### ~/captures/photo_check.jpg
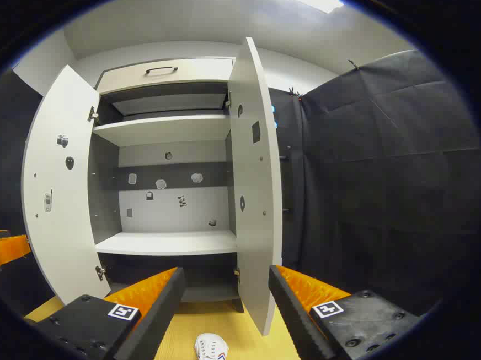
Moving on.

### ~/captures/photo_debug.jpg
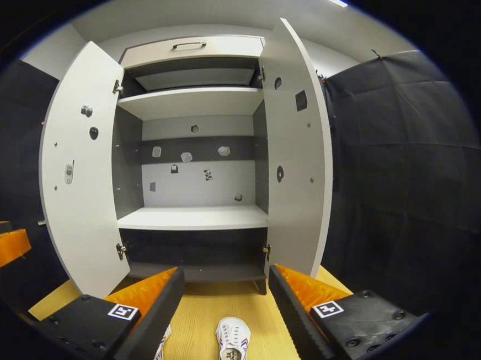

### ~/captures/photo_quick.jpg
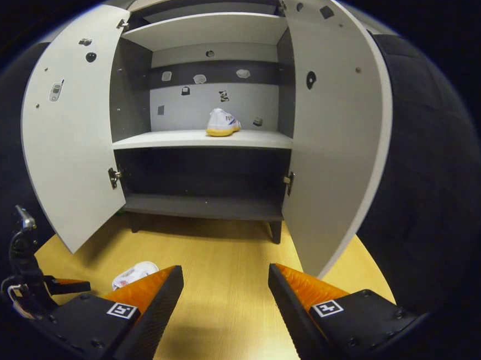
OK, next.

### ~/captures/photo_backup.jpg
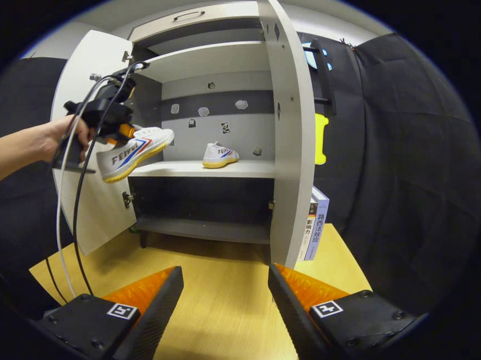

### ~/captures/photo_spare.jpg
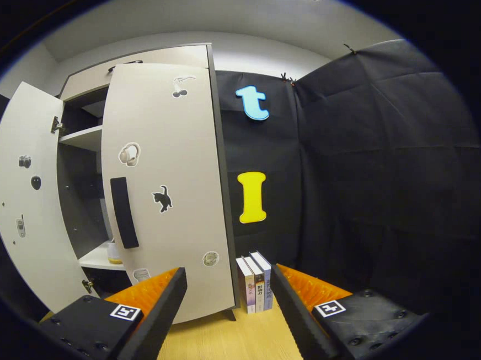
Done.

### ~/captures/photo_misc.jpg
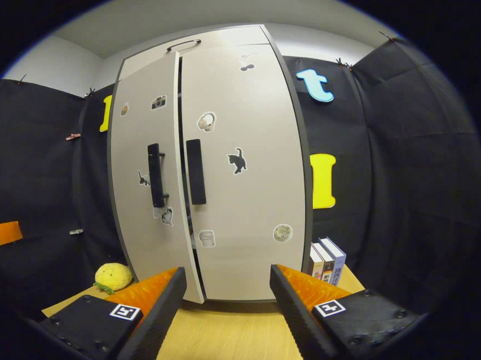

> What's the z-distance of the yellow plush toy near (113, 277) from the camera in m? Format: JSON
{"estimate_m": 0.462}
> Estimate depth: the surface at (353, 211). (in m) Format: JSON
{"estimate_m": 0.826}
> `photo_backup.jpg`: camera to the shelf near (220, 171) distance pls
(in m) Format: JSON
{"estimate_m": 0.437}
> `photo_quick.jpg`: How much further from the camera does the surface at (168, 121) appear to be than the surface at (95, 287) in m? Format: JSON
{"estimate_m": 0.366}
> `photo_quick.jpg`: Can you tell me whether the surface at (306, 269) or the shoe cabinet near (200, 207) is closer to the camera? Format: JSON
{"estimate": "surface at (306, 269)"}
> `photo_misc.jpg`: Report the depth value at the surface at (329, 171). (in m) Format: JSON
{"estimate_m": 0.826}
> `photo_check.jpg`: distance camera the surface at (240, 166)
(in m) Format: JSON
{"estimate_m": 0.421}
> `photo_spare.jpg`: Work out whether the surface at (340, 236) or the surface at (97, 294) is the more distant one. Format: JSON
{"estimate": "surface at (340, 236)"}
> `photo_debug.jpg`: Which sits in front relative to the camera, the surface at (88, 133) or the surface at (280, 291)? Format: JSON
{"estimate": "surface at (280, 291)"}
